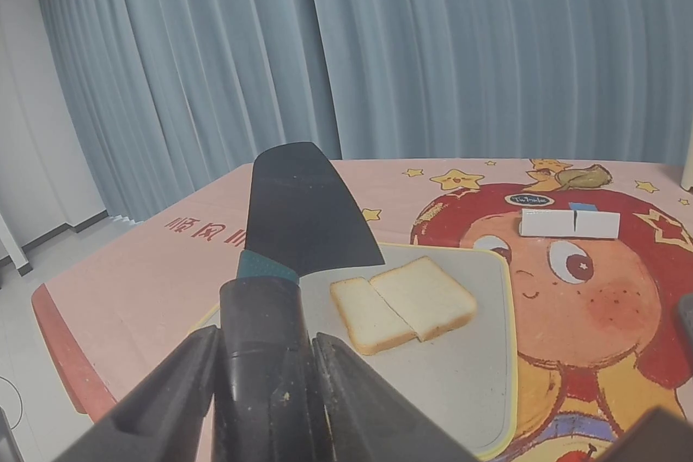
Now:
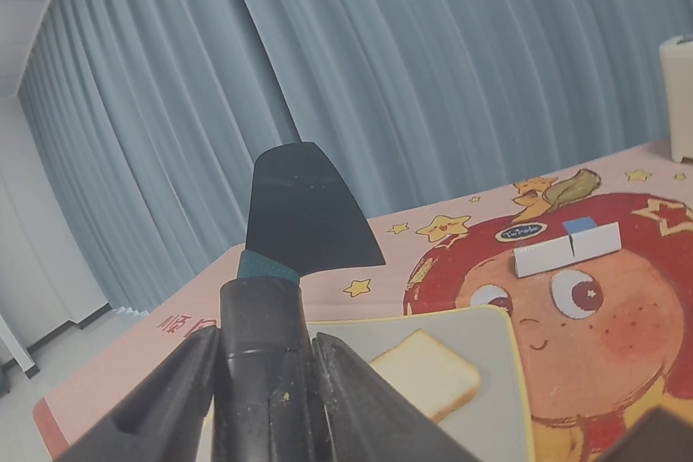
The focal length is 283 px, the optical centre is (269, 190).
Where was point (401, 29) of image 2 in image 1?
out of view
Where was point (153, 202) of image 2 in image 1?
[165, 115]
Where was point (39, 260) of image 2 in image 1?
[43, 163]
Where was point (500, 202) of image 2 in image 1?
[514, 171]
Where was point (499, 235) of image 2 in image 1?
[508, 198]
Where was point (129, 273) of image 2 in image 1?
[131, 183]
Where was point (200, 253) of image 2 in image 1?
[204, 170]
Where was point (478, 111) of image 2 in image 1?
[509, 87]
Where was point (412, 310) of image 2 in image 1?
[418, 242]
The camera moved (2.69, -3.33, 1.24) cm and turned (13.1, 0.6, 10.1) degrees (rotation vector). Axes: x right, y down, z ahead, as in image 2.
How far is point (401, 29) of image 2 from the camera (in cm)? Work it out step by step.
Same point in image 1: out of view, so can't triangulate
Depth by eye: about 77.4 cm
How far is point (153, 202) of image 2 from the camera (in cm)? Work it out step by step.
Same point in image 1: (165, 115)
Lens distortion: small
Without the rotation = (165, 115) rotated by (-13.1, -0.6, -10.1) degrees = (159, 200)
Parallax in x = 159 - 153 = 6 px, too small to triangulate
Depth by eye: about 168.4 cm
